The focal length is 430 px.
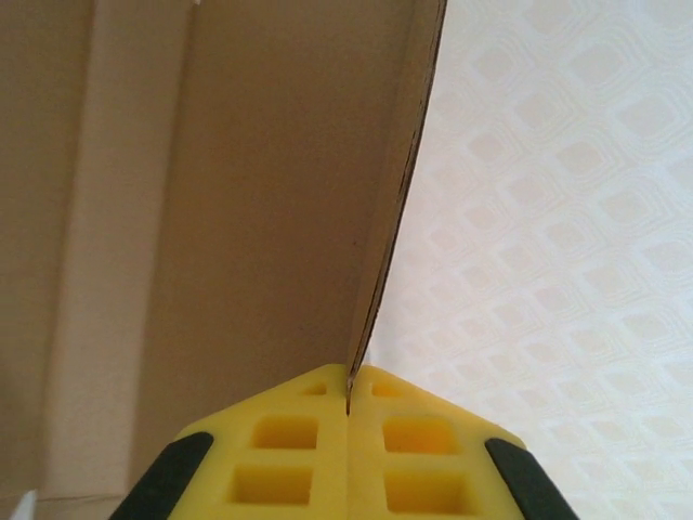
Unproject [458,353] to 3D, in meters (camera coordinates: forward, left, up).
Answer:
(0.476, -0.128, -0.107)

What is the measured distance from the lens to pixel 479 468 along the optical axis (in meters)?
0.057

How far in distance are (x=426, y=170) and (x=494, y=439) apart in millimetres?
355

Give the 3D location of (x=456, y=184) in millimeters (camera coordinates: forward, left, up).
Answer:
(384, -101, 67)

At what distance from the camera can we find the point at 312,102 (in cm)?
10.2

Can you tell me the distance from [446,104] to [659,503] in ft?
1.394

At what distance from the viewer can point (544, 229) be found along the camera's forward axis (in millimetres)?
351

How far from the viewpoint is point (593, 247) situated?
0.333 meters

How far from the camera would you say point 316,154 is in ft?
0.336

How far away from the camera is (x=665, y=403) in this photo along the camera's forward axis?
35.4 centimetres

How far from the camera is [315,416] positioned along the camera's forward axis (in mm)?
71

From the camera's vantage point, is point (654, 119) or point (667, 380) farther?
point (667, 380)

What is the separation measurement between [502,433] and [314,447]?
0.030m

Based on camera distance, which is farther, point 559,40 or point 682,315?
point 682,315

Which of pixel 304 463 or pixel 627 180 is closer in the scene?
pixel 304 463

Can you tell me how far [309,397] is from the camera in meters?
0.077

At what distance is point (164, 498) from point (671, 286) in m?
0.370
